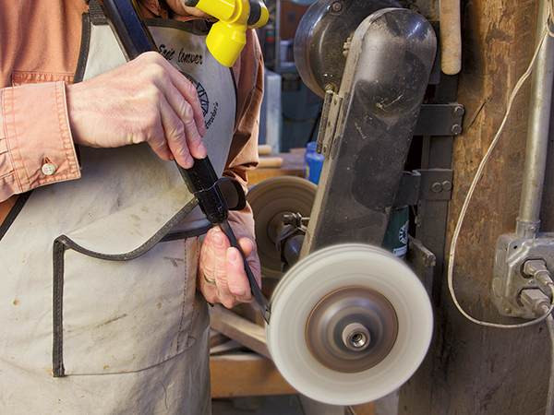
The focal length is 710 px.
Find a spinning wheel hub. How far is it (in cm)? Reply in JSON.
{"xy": [352, 329], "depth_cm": 72.9}
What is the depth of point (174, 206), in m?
0.769
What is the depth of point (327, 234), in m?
0.777
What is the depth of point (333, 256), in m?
0.728
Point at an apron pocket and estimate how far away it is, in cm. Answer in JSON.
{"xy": [123, 293], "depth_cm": 76.4}
